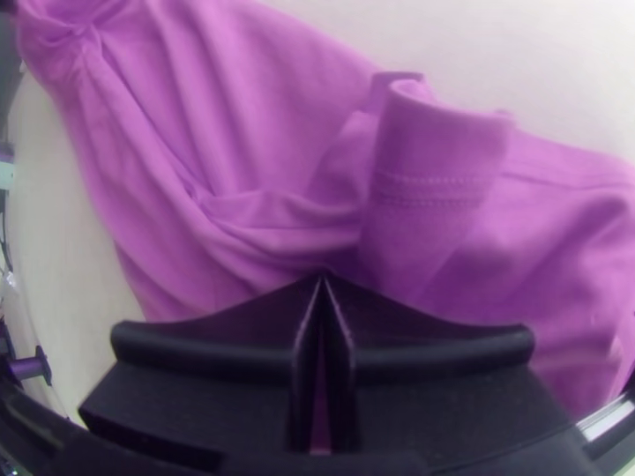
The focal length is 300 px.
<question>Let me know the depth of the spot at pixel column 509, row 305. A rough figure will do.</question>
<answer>Maybe 3 in.</answer>
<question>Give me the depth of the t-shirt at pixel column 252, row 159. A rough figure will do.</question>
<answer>The t-shirt at pixel column 252, row 159 sits about 5 in away.</answer>
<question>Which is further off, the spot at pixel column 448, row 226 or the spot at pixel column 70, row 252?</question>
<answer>The spot at pixel column 70, row 252 lies farther out.</answer>
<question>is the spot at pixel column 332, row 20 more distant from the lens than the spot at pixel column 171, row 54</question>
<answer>nope</answer>
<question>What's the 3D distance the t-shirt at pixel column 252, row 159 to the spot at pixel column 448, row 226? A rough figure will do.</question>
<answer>Around 3 in, point to point.</answer>
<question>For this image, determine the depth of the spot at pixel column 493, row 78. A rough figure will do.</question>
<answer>The spot at pixel column 493, row 78 sits about 4 in away.</answer>
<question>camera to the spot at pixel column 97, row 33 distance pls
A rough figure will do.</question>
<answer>That's 7 in.</answer>
